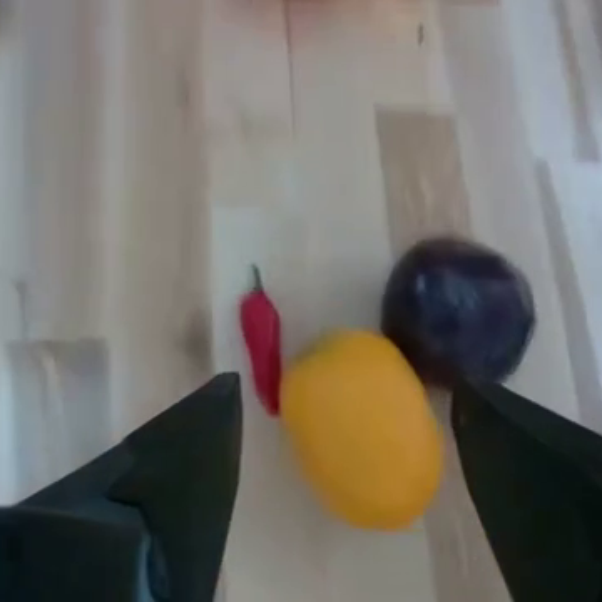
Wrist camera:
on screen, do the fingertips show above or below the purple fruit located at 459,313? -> Below.
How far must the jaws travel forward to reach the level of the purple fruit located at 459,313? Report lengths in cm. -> ~9.7 cm.
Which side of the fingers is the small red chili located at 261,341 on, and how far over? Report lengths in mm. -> 26 mm left.
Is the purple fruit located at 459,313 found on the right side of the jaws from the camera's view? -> Yes.
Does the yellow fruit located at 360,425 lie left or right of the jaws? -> Right.
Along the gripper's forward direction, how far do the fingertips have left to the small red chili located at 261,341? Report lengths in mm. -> ~115 mm.
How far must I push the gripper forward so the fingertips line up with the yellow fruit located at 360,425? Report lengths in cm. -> ~6.9 cm.
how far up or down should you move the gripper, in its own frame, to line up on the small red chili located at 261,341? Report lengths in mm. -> 38 mm down.
